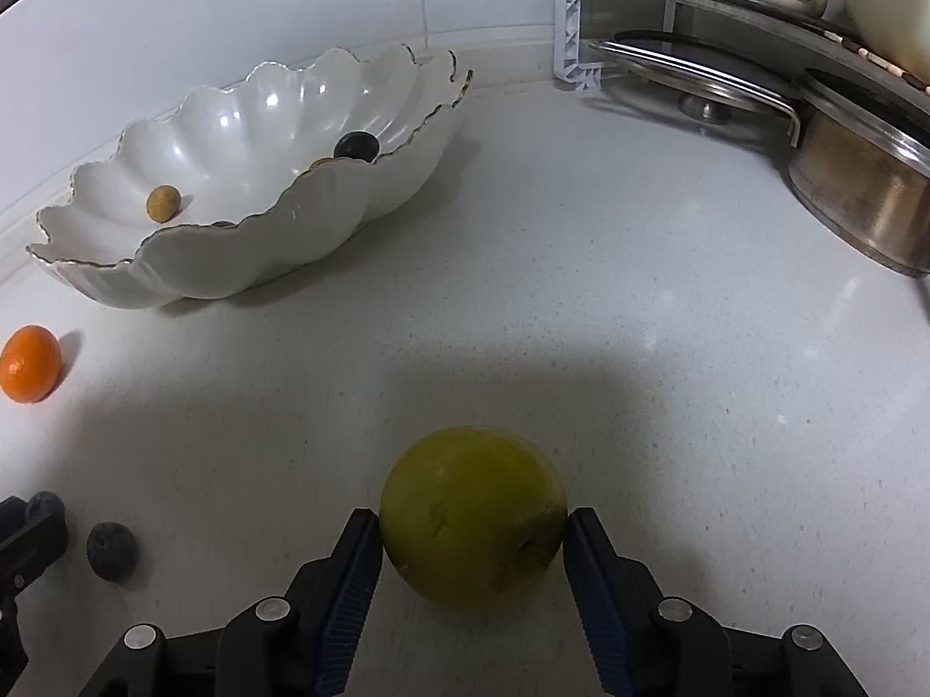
The camera is separated from the white scalloped bowl by 0.283 m.
The real width of the yellow-green fruit at (472, 500) is roughly 0.045 m.
The 3D distance between the white scalloped bowl at (268, 179) and the yellow-green fruit at (472, 500) comes to 0.288 m.
From where the picture was taken, the yellow-green fruit at (472, 500) is about 0.102 m away.
